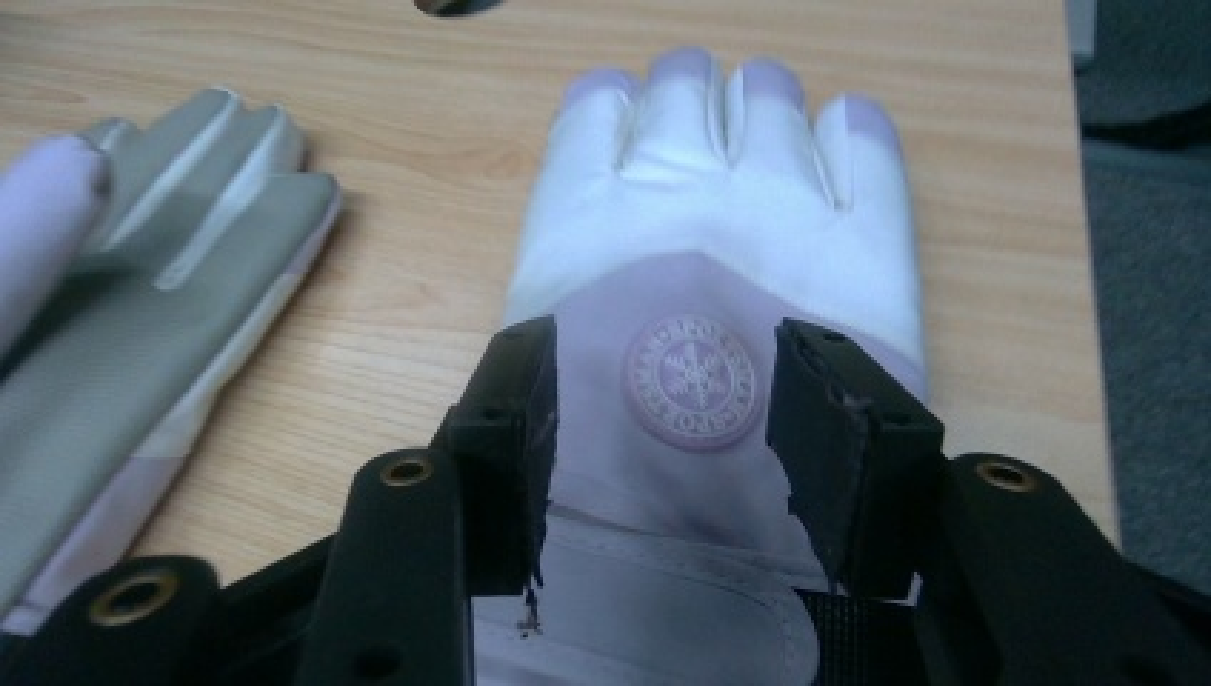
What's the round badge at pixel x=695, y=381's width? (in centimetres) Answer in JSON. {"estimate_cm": 2.8}
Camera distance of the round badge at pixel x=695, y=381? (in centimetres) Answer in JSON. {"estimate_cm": 13.4}
